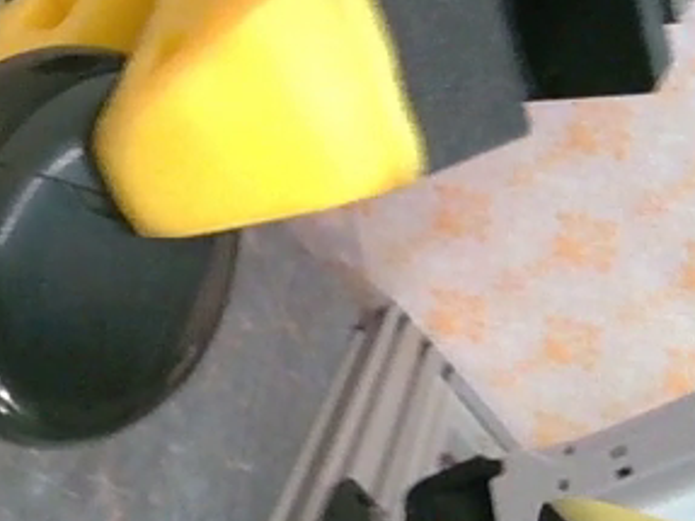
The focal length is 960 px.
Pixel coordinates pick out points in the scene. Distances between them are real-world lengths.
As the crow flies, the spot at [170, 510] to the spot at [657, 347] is 44.5 centimeters.
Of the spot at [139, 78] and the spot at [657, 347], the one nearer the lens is the spot at [139, 78].
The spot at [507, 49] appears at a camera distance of 13.9 centimeters.
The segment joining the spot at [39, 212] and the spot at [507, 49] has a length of 7.3 centimeters.
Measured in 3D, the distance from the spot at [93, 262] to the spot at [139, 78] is 2.1 centimeters.
